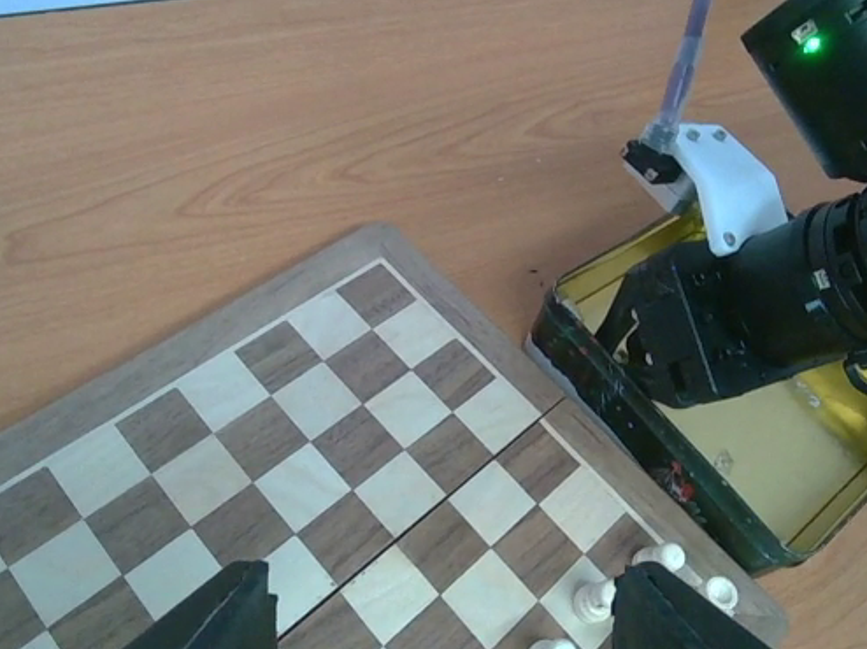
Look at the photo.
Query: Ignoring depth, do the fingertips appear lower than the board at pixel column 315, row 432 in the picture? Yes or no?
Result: Yes
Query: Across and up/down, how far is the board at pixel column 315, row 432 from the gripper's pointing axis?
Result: 5.9 cm left; 9.0 cm down
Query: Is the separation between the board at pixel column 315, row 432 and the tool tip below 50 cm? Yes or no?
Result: Yes
